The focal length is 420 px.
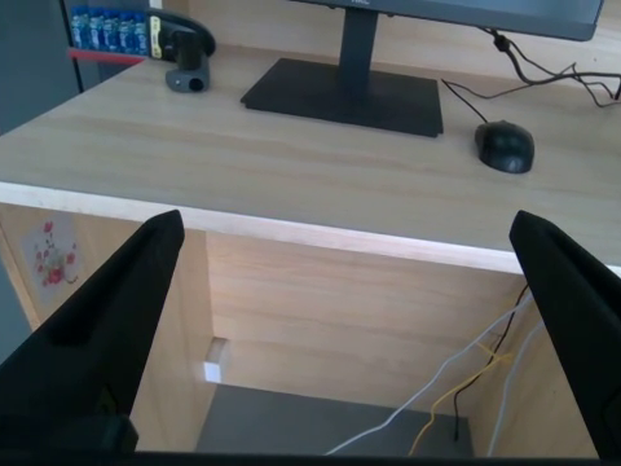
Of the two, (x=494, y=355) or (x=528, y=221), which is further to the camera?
(x=494, y=355)

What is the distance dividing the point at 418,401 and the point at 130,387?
1.07 m

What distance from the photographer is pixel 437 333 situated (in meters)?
0.92

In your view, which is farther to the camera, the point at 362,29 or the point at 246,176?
the point at 362,29

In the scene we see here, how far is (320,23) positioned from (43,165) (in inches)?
17.98

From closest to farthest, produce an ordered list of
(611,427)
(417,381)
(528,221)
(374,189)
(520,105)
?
(611,427), (528,221), (374,189), (520,105), (417,381)

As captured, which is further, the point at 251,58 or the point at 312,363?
the point at 312,363

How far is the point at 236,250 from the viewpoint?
0.85 meters

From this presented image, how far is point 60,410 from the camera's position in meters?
0.07

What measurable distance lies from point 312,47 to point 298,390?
0.83 meters

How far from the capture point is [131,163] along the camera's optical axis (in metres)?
0.34

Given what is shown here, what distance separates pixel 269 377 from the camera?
1.08 meters

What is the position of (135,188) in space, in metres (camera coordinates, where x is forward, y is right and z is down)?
(0.319, -0.132, -0.033)

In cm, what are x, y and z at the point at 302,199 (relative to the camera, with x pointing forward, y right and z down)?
(31.8, -0.6, -2.4)

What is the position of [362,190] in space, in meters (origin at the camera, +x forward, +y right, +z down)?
(0.333, 0.041, -0.032)

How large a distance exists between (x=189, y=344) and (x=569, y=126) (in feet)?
2.42

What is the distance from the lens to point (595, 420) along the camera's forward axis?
8.7 cm

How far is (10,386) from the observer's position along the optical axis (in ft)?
0.23

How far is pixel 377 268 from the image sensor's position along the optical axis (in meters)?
0.84

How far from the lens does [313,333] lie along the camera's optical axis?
3.153ft

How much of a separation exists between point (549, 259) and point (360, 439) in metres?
1.02

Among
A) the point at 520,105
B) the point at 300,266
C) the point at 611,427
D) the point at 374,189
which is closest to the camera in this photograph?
the point at 611,427

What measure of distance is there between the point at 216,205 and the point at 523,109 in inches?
16.58
